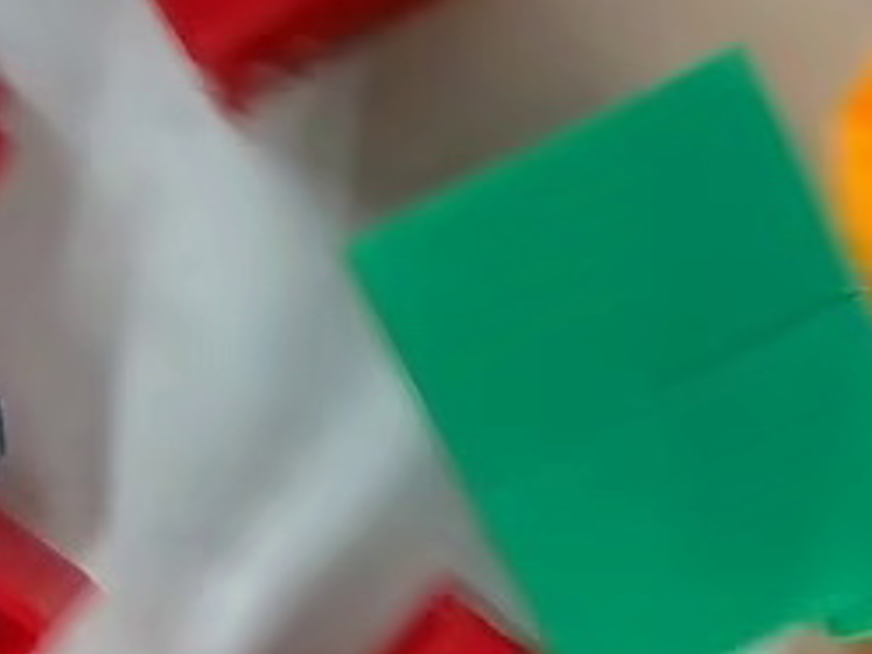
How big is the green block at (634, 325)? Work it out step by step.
Actual span ≈ 3.6 cm
Endpoints: (544, 145), (785, 627)
Apparent span = √((785 - 544)² + (627 - 145)²) = 539 px
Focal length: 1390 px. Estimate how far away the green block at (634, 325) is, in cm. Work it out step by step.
Depth = focal length · actual span / apparent span = 1390 · 3.6 / 539 = 9.3 cm
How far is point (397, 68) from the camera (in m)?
0.118
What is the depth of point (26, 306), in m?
0.119
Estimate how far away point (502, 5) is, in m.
0.118
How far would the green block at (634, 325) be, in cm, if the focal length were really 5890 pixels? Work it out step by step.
Depth = focal length · actual span / apparent span = 5890 · 3.6 / 539 = 39.3 cm
